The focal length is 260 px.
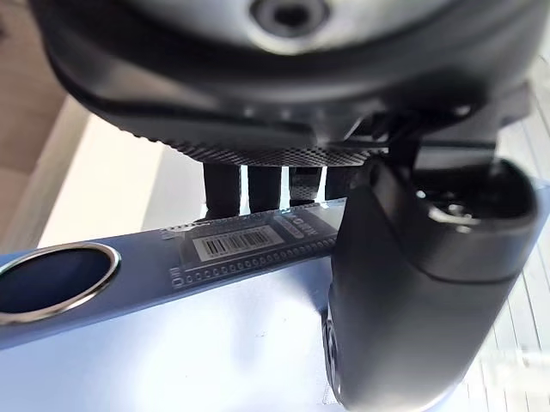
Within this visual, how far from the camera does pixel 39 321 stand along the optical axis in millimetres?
61

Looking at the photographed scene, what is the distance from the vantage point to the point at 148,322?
65mm

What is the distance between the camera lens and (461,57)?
40 millimetres

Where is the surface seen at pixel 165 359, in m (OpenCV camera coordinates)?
(-0.033, 0.038, 0.071)

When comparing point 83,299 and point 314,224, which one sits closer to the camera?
point 83,299

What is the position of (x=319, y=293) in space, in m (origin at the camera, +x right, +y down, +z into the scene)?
(0.011, 0.024, 0.084)

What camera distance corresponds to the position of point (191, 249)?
0.084 metres

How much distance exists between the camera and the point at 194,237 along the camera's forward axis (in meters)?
0.091

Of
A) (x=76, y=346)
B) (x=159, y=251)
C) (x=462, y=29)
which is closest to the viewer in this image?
(x=462, y=29)

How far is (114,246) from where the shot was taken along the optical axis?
0.280ft

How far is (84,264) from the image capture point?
0.255ft

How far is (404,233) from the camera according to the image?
0.149 ft

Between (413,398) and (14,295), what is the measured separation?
0.353 ft

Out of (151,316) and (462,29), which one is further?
(151,316)

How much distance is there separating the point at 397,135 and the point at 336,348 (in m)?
0.058

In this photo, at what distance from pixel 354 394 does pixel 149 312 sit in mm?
57

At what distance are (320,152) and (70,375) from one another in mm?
86

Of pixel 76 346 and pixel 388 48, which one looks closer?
pixel 388 48

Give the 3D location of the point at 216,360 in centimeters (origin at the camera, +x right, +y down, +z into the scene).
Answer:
(-2.1, 4.2, 7.7)

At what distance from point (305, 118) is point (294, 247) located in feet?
0.151

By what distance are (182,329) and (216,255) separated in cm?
2.3

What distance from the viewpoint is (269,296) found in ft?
0.254

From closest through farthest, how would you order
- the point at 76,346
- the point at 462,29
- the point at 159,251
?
1. the point at 462,29
2. the point at 76,346
3. the point at 159,251
